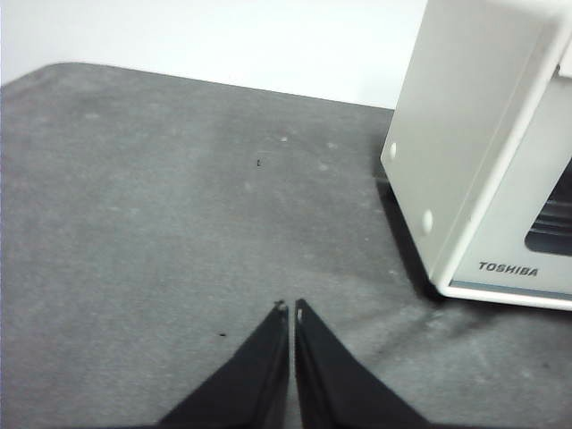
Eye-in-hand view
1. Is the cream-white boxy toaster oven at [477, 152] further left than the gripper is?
nope
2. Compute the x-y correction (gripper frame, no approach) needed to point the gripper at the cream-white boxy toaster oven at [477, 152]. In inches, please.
right: 4.2 in, up: 0.8 in
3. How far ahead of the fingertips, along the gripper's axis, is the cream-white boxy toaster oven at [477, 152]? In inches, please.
5.2 in
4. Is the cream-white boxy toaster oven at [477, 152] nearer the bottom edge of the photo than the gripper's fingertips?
nope
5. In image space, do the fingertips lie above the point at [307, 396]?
yep
